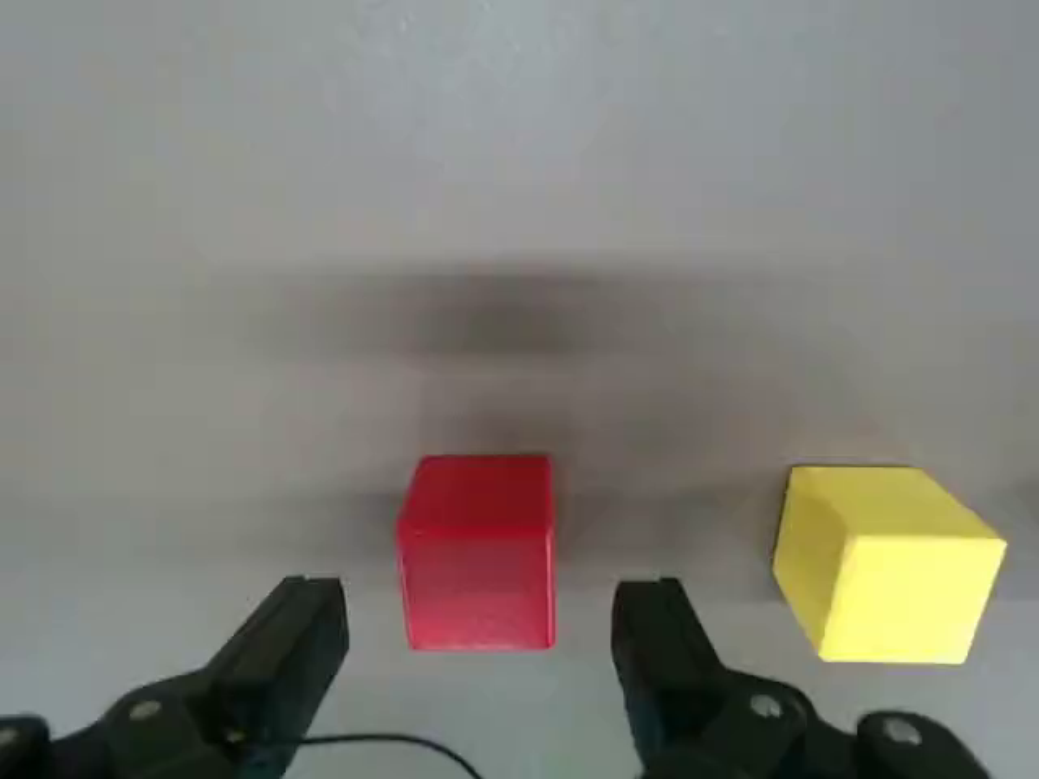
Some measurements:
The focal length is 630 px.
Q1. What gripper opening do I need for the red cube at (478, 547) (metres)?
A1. roughly 0.046 m

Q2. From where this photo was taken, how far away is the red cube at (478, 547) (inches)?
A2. roughly 7.3 in

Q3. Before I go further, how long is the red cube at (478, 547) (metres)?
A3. roughly 0.066 m

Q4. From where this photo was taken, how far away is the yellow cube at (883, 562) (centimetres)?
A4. roughly 19.1 cm

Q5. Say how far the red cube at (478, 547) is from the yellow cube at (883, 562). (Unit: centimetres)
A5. roughly 12.4 cm

